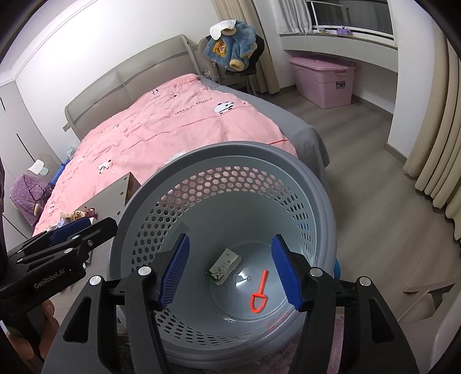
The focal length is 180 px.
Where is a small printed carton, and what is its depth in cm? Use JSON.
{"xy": [223, 266], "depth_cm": 36.5}
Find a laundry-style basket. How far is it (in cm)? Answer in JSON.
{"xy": [161, 184], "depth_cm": 25.7}
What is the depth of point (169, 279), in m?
0.077
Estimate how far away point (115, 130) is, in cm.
101.9
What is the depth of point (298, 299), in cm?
6.4
